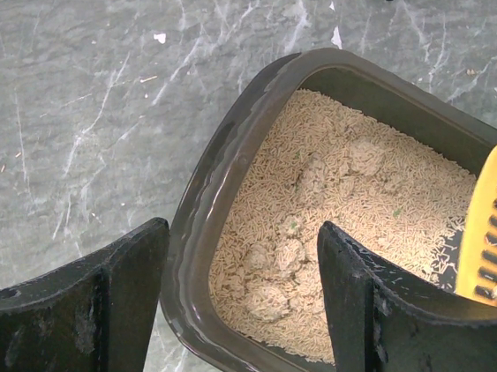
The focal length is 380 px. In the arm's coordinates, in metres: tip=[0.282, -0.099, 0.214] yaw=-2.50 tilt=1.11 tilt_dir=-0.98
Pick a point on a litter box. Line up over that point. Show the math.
Litter box: pixel (327, 70)
Where the gripper would land: (224, 247)
Gap right in the image ≈ 0.067 m
Gap up in the image ≈ 0.123 m
Image right, in the arm's axes = (cos(yaw), sin(yaw)) = (cos(-2.50), sin(-2.50)) = (-0.801, -0.598)
Image up, in the arm's axes = (-sin(yaw), cos(yaw)) = (0.598, -0.801)
Move = gap right * image right + gap up * image up = 0.067 * (-0.801, -0.598) + 0.123 * (0.598, -0.801) = (0.020, -0.139) m
New position = tip + move = (0.282, -0.099) + (0.020, -0.139) = (0.302, -0.238) m
Distance to move = sqrt(0.020^2 + (-0.139)^2) = 0.140 m
Lined up before the move (within 0.02 m)? 0.140 >= 0.02, so no
